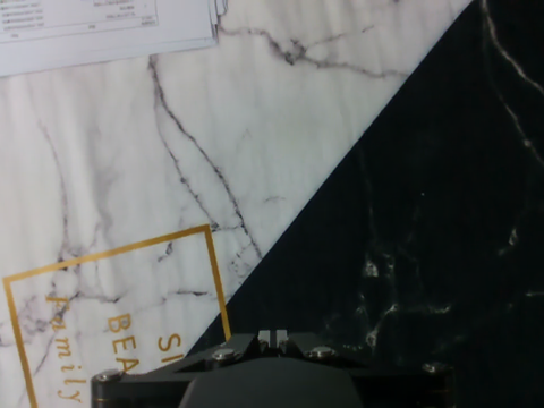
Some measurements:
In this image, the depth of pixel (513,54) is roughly 40.0 cm.
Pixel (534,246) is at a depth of 41.2 cm.
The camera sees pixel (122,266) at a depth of 41.8 cm.
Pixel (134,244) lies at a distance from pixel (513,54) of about 33.7 cm.
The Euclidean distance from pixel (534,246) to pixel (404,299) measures 11.3 cm.
